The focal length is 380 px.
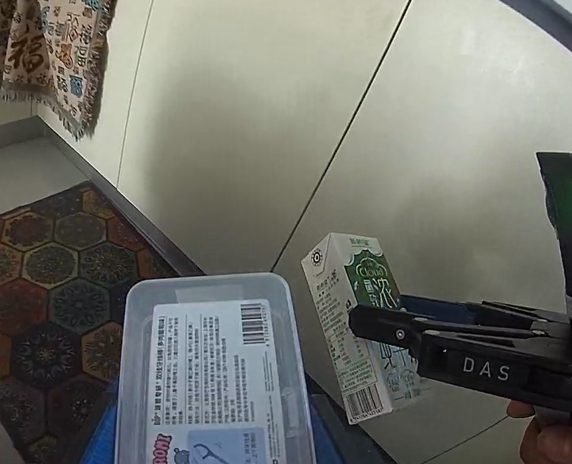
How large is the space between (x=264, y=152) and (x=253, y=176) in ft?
0.139

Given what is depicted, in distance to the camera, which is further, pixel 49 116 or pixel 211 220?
pixel 49 116

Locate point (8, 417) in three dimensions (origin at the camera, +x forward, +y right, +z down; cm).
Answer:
(40.9, -43.1, 28.2)

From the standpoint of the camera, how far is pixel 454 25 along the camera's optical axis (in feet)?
1.061

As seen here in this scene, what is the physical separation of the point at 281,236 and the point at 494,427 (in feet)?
1.398

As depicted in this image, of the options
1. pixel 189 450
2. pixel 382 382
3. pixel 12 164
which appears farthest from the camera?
pixel 12 164

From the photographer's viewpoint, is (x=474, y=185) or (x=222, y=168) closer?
(x=474, y=185)

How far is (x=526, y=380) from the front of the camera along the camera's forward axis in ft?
0.351

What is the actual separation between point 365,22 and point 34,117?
97.5 cm

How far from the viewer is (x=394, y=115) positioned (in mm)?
399

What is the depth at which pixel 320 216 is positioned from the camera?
50.0 centimetres

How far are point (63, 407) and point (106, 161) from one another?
1.744 ft

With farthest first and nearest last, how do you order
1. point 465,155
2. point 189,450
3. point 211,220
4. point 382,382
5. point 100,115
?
point 100,115 → point 211,220 → point 465,155 → point 382,382 → point 189,450

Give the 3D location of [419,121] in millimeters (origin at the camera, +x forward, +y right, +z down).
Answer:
(386, 151, -125)

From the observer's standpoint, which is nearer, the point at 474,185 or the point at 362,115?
the point at 474,185

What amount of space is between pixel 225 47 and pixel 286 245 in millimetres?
307

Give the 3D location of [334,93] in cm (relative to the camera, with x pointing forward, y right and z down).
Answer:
(43.0, 6.3, -16.8)

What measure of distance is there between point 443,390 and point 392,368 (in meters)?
0.342

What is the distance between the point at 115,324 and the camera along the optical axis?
633 millimetres

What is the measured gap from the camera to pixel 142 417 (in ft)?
0.309

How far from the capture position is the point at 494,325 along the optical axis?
203 mm

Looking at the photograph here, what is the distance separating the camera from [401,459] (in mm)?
535

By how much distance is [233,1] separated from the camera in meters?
0.452
